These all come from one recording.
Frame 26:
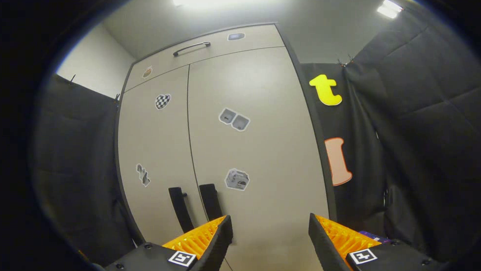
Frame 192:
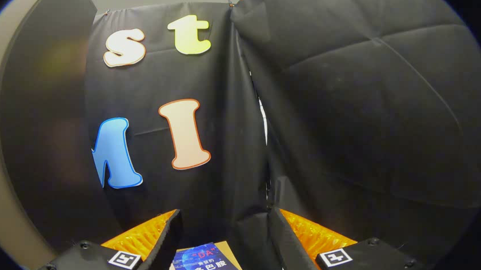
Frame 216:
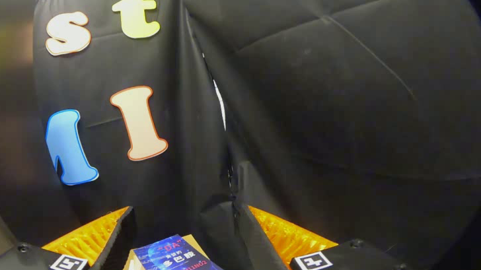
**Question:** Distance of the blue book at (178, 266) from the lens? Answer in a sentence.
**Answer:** The blue book at (178, 266) has a depth from the camera of 0.461 metres.

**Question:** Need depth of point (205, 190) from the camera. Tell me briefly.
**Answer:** The depth of point (205, 190) is 0.894 metres.

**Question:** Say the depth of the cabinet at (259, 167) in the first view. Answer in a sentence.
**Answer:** The range from the camera to the cabinet at (259, 167) in the first view is 0.292 metres.

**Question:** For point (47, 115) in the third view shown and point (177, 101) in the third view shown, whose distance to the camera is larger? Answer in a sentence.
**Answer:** Seen from the camera, of point (47, 115) in the third view shown and point (177, 101) in the third view shown the further one is point (177, 101) in the third view shown.

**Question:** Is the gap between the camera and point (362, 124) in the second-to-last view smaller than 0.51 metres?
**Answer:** yes

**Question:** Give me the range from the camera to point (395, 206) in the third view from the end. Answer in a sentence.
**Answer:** The distance between the lens and point (395, 206) in the third view from the end is 0.494 metres.

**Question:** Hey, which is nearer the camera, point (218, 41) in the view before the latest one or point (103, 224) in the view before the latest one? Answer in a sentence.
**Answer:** From the camera's viewpoint, the closer of point (218, 41) in the view before the latest one and point (103, 224) in the view before the latest one is point (103, 224) in the view before the latest one.

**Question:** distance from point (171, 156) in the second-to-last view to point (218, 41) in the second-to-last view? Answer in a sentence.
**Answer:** The vector from point (171, 156) in the second-to-last view to point (218, 41) in the second-to-last view has a length of 0.664 metres.

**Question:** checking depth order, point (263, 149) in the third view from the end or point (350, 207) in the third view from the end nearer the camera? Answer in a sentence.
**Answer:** Of point (263, 149) in the third view from the end and point (350, 207) in the third view from the end, the camera is closer to point (263, 149) in the third view from the end.

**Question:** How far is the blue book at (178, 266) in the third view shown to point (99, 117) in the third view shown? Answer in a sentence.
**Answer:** As the crow flies, the blue book at (178, 266) in the third view shown to point (99, 117) in the third view shown is 0.638 metres.

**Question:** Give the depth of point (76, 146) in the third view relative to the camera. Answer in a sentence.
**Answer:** The camera sees point (76, 146) in the third view at a depth of 0.563 metres.

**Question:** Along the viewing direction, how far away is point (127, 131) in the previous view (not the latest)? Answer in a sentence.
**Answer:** Relative to the camera, point (127, 131) in the previous view (not the latest) sits at a depth of 0.622 metres.

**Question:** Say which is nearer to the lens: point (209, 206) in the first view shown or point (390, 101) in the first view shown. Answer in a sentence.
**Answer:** Between point (209, 206) in the first view shown and point (390, 101) in the first view shown, the one more in the foreground is point (209, 206) in the first view shown.

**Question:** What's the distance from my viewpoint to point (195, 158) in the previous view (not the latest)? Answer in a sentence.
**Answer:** The range from the camera to point (195, 158) in the previous view (not the latest) is 0.751 metres.

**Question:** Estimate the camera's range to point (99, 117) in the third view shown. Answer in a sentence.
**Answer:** The camera depth at point (99, 117) in the third view shown is 0.648 metres.

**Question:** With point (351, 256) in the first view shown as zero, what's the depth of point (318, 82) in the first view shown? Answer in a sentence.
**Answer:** The depth offset of point (318, 82) in the first view shown relative to point (351, 256) in the first view shown is 0.896 metres.

